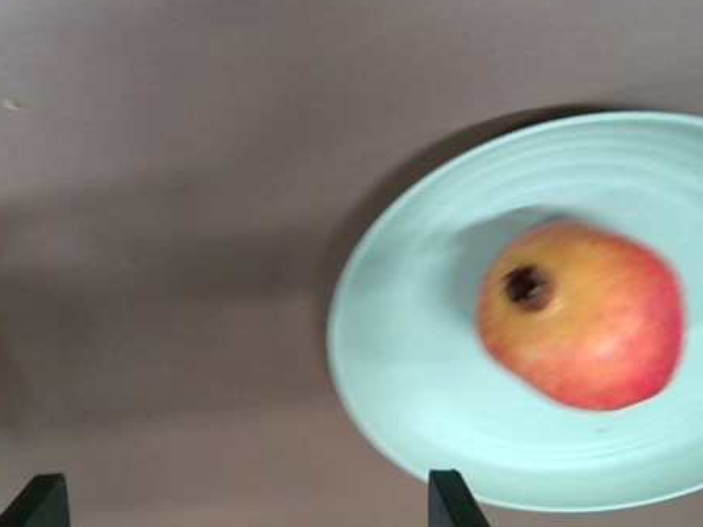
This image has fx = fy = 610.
**Question:** Test: the pomegranate at (x=582, y=314) width greater than 20 centimetres?
**Answer:** No.

